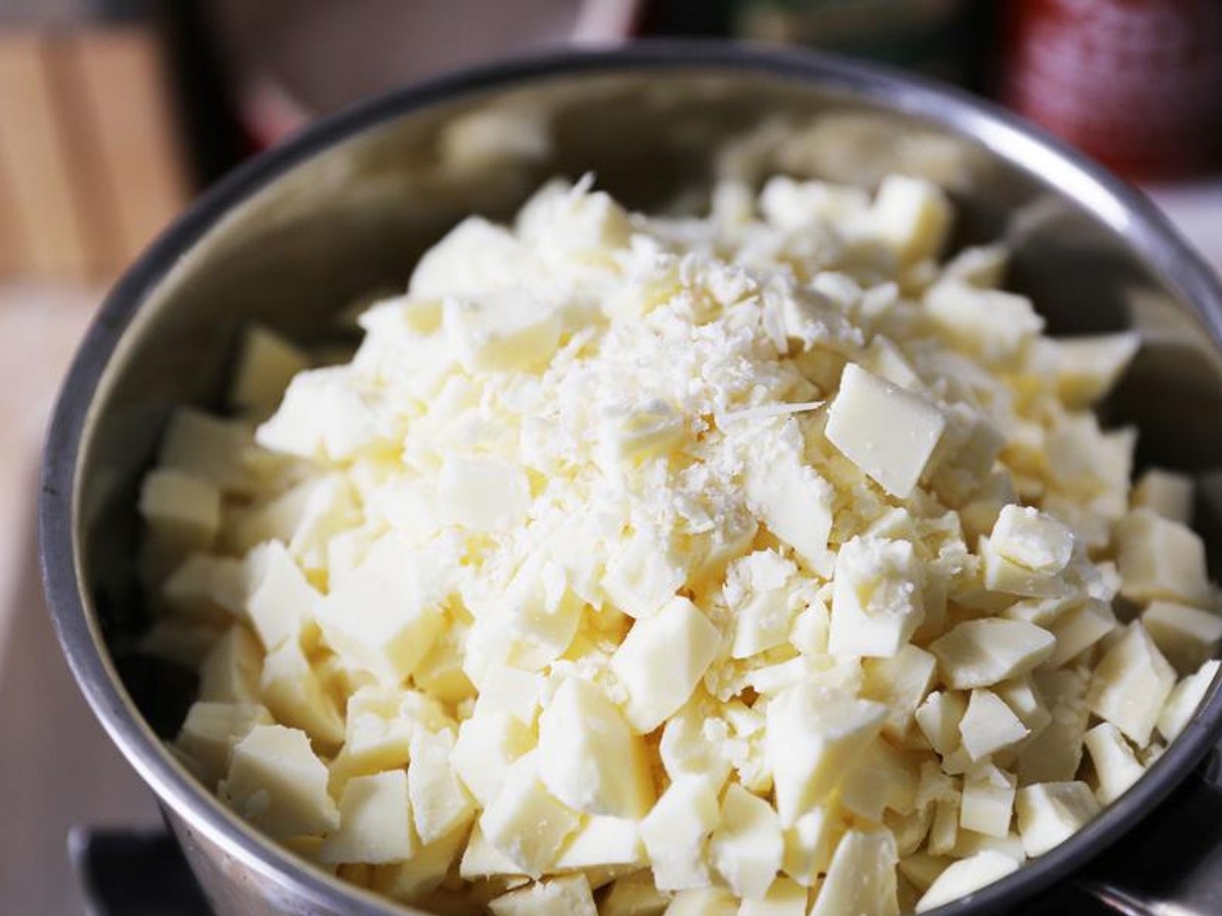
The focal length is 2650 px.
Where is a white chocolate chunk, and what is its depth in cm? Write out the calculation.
Position in the image: (381, 617)
Opposite edges: (378, 553), (386, 682)
Apparent size = sqrt((386 - 378)^2 + (682 - 553)^2) = 129 px
True size: about 1.9 cm
Distance = focal length * true size / apparent size = 2650 * 1.9 / 129 = 39.0 cm
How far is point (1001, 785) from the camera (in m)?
0.366
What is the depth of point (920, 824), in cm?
37.1
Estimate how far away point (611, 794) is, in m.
0.359
